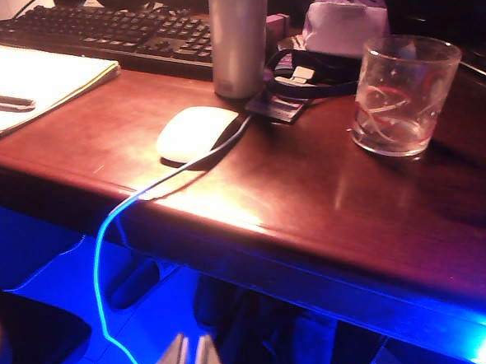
left or right from the gripper to the tall pale cylindrical bottle	right
end effector approach offset of the white computer mouse	28.5 cm
the tall pale cylindrical bottle forward separation from fingertips along the gripper's axis	39.4 cm
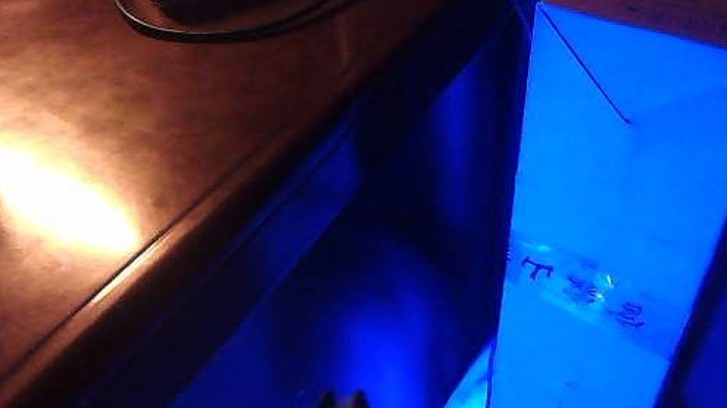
left or right from the gripper to the tall blue-lit cardboard box near column 635, row 220	right
end effector approach offset of the tall blue-lit cardboard box near column 635, row 220	23.8 cm
